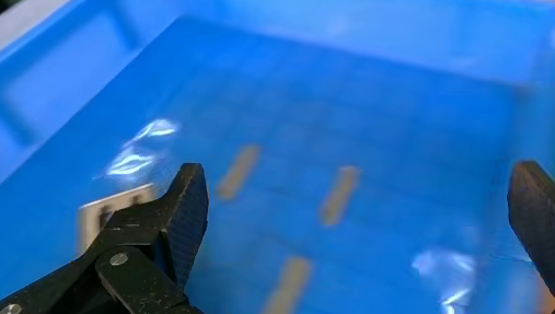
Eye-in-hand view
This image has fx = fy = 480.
<question>Along the viewing direction, how far away is the plate at (92, 218)? Answer in a sentence.</question>
<answer>The distance between the lens and the plate at (92, 218) is 28.7 cm.</answer>
<question>i need the depth for the spot at pixel (36, 6)
Answer in a sentence.</question>
<answer>From the lens, the spot at pixel (36, 6) is about 45.1 cm away.</answer>
<question>Work out whether the spot at pixel (346, 8) or the spot at pixel (154, 285) is the more distant one. Answer in a sentence.</question>
<answer>In terms of distance to the camera, between the spot at pixel (346, 8) and the spot at pixel (154, 285) the larger belongs to the spot at pixel (346, 8).</answer>
<question>What's the depth of the spot at pixel (373, 45) in this frame? Answer in a sentence.</question>
<answer>From where the picture was taken, the spot at pixel (373, 45) is about 34.7 cm away.</answer>
<question>How far does the spot at pixel (458, 115) lie from the point of view of this shot? Answer in a sentence.</question>
<answer>The spot at pixel (458, 115) lies at roughly 30.5 cm from the camera.</answer>
<question>Measure the plate at (92, 218) to the spot at pixel (458, 115), straight line. Answer in a sentence.</question>
<answer>Going straight from the plate at (92, 218) to the spot at pixel (458, 115) covers 23.5 cm.</answer>
